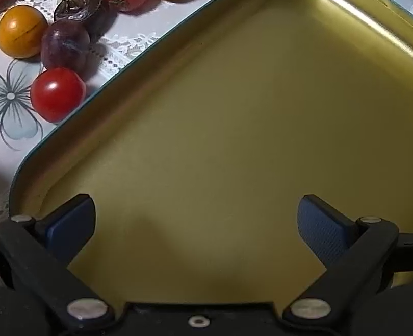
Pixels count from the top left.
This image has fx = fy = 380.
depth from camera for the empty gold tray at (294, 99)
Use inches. Approximately 9.7 in.
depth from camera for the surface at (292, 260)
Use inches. Approximately 8.1 in.
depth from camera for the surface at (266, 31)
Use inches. Approximately 10.5 in.
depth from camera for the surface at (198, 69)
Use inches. Approximately 9.5 in.
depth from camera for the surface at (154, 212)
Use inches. Approximately 8.0 in.
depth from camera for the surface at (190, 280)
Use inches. Approximately 7.6 in.
